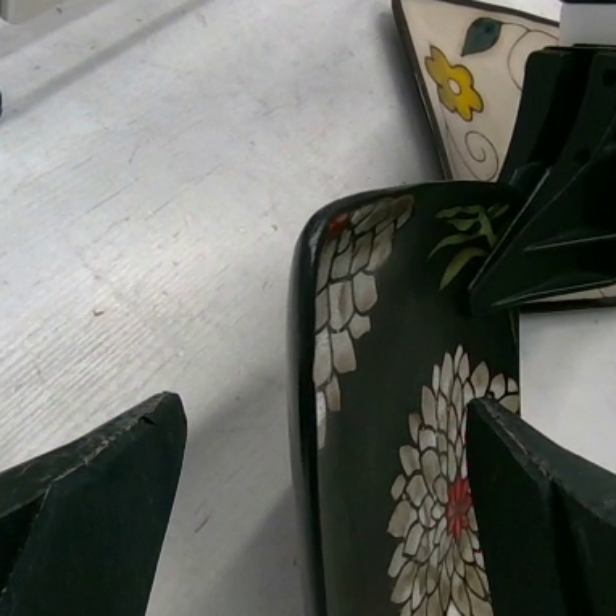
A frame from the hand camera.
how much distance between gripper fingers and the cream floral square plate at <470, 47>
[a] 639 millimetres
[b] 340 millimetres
[b] 340 millimetres
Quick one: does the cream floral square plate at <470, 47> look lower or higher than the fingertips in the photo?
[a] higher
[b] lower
[a] higher
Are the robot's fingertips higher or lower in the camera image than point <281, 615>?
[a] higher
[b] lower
[a] higher
